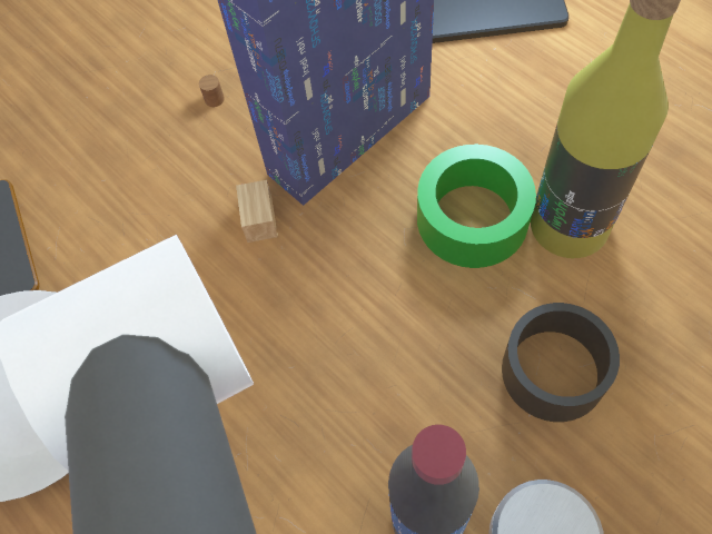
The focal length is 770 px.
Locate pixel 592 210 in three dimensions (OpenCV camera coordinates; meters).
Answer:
(0.201, -0.048, 0.654)

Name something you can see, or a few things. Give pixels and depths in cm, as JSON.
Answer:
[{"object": "block", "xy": [256, 210], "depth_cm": 73.9}, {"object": "cylinder", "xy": [211, 90], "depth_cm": 81.6}, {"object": "bottle", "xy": [433, 484], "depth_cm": 44.0}]

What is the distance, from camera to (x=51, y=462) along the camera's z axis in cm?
65.9

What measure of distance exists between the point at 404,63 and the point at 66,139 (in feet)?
1.228

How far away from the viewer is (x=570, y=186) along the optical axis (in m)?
0.637

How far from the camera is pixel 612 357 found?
636mm

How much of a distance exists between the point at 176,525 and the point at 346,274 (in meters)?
0.507

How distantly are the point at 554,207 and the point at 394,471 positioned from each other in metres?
0.293

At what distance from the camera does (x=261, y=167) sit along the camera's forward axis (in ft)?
2.625

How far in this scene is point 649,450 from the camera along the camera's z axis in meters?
0.648

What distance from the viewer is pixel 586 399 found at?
0.621m

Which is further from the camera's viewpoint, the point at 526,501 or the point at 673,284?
the point at 673,284

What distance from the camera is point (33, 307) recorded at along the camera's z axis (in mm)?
335

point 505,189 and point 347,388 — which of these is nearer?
point 347,388

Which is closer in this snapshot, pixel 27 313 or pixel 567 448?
pixel 27 313

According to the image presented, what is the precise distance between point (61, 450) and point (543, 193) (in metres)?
0.489

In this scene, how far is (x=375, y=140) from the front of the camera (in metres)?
0.800

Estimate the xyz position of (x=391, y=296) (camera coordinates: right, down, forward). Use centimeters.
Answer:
(3.3, 2.8, 72.5)
